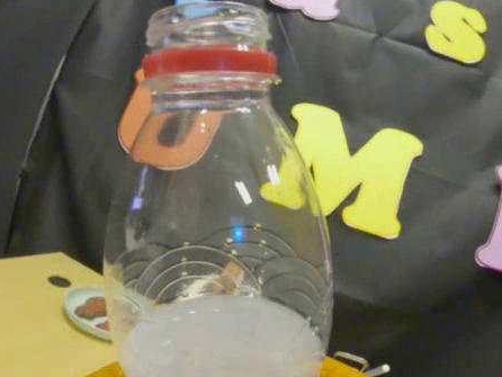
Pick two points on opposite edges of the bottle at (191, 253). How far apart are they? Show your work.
Real span ≈ 5.9 cm
Opposite edges: (105, 261), (328, 241)
Span in the image = sqrt((328 - 105)^2 + (261 - 241)^2) = 224 px
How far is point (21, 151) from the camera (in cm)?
106.5
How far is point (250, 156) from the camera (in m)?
0.086
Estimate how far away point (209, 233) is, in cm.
8.3
